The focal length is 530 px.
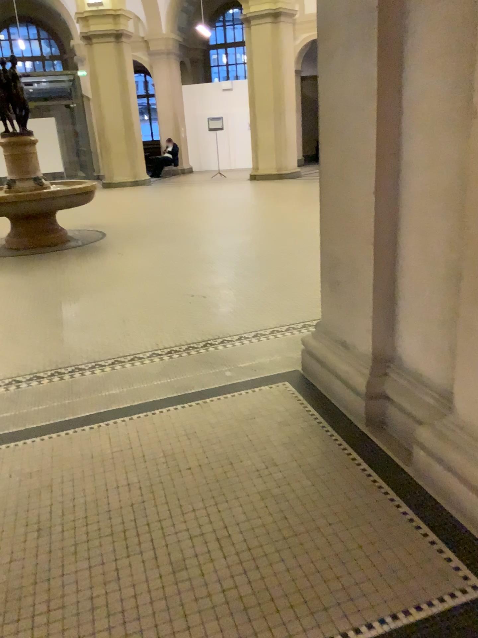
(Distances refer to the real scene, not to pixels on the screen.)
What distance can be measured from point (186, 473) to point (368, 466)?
764 millimetres

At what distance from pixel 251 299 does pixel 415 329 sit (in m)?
2.29

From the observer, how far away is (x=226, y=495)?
6.81 ft

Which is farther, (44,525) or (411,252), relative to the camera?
(411,252)

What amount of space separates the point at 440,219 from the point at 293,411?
47.3 inches

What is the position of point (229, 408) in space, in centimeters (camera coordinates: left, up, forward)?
(5, -51, 276)

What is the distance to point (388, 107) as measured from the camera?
2139 mm

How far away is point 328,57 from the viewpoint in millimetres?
2416

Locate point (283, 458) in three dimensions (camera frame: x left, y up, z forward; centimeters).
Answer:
(-20, -64, 229)

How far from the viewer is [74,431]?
2.64 meters

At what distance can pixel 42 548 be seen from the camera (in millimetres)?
1883

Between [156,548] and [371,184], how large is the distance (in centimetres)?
167

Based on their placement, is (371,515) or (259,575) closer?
(259,575)

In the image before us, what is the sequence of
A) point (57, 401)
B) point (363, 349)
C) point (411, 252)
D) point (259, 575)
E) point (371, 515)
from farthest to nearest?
1. point (57, 401)
2. point (363, 349)
3. point (411, 252)
4. point (371, 515)
5. point (259, 575)

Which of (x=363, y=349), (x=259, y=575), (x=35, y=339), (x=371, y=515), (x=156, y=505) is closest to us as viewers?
(x=259, y=575)

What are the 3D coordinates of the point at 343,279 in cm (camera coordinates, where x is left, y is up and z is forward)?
(-52, 16, 262)

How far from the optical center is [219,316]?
413 cm

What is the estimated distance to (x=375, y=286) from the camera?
2.41m

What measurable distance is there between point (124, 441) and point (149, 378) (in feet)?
2.26

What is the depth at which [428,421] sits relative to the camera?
6.83 ft

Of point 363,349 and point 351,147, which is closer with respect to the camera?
point 351,147

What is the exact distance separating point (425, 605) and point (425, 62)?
184cm

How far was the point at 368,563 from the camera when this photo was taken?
172 cm
